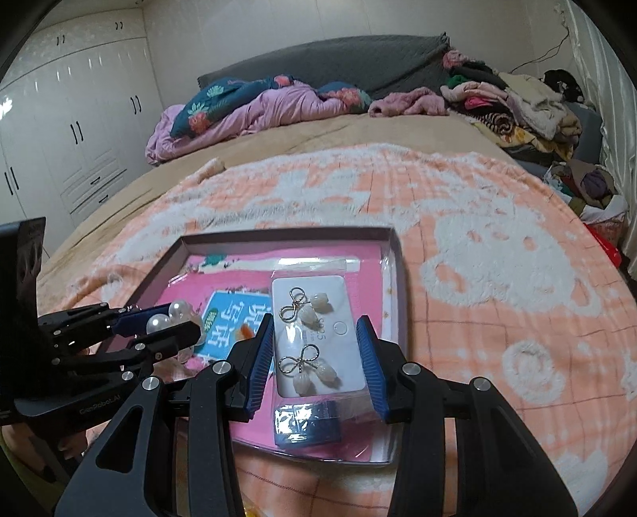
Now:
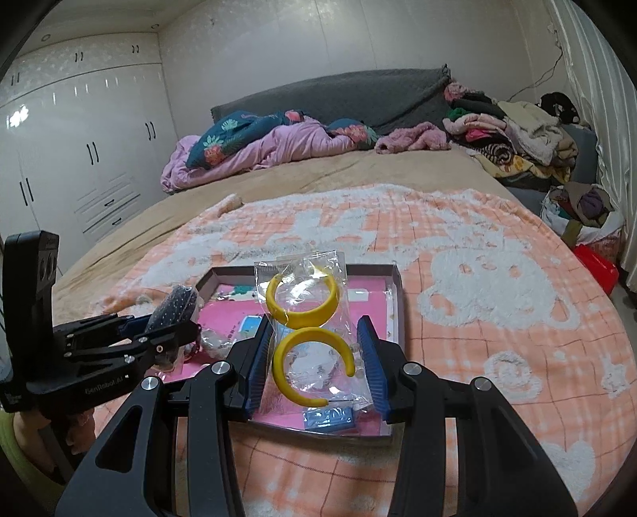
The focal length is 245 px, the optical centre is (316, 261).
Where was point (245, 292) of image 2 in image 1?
[216, 262]
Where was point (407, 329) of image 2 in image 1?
[409, 309]
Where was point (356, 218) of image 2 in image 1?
[346, 177]
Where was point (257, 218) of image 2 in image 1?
[238, 181]
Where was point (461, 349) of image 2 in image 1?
[475, 336]
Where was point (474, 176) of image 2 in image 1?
[476, 141]
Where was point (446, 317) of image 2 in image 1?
[456, 295]
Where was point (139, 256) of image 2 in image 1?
[117, 231]
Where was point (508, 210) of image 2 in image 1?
[515, 176]
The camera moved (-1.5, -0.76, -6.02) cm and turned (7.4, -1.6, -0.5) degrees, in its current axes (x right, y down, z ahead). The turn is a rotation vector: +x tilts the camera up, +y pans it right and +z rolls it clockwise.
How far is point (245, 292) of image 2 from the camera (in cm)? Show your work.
Match in image 1: (216, 262)
Lens distortion: too large to triangulate
Depth by eye: about 38.3 cm
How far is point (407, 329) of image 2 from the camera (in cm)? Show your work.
Match in image 1: (409, 309)
Lens distortion: too large to triangulate
Depth by eye: about 26.5 cm
